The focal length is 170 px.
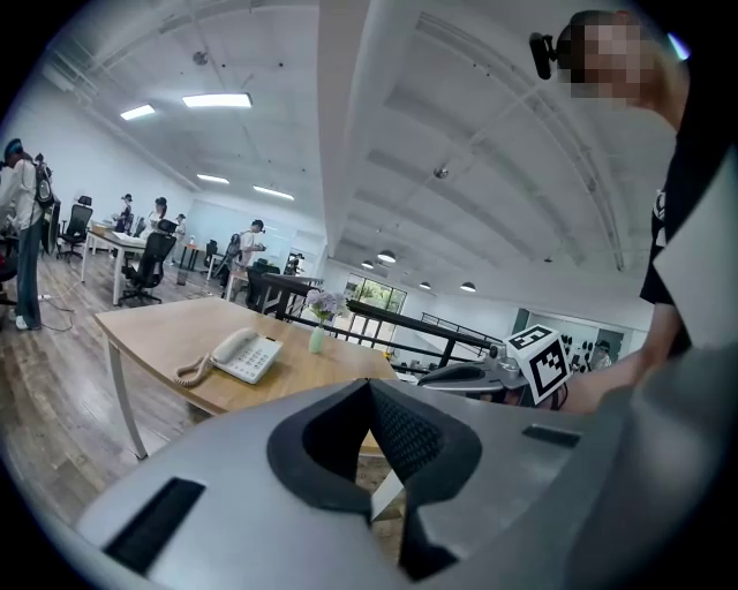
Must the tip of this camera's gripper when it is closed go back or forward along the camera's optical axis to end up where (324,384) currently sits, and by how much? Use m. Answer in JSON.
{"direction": "forward", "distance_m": 0.457}

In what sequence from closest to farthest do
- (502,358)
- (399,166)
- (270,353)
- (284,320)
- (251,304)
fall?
(502,358)
(270,353)
(284,320)
(251,304)
(399,166)

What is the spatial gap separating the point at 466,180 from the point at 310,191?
4.153 meters

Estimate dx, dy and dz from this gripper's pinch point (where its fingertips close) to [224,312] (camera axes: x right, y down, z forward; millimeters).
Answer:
(-791, 43, 684)

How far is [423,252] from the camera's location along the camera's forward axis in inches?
240.47

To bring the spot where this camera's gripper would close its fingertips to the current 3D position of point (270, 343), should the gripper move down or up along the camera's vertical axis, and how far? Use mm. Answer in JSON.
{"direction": "down", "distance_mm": 122}

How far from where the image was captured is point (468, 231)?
4.176m

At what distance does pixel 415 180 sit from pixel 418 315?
5.103 metres

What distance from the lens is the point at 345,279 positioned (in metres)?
6.458

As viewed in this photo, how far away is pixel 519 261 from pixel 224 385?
674.3 cm

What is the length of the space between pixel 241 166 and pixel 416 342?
8.712 metres

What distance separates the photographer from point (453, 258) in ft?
18.870

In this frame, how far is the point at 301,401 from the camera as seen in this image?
75 mm

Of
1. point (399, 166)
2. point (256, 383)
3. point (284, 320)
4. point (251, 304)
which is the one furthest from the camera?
point (399, 166)

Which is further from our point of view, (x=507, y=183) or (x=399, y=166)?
(x=399, y=166)

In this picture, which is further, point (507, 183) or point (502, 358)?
point (507, 183)

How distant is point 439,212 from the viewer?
3.966 metres

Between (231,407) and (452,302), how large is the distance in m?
7.559

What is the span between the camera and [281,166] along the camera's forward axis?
3745mm

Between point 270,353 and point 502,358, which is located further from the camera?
point 270,353

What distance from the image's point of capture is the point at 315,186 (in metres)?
4.359

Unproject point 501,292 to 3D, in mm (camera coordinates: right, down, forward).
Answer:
(4662, -112, 5229)

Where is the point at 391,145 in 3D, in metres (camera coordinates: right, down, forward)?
(0.424, -2.661, 2.518)

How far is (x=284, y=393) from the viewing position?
0.437m

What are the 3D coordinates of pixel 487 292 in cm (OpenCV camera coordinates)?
(427.8, -11.5, 552.9)

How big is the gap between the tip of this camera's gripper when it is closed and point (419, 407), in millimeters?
40

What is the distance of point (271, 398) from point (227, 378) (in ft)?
0.463
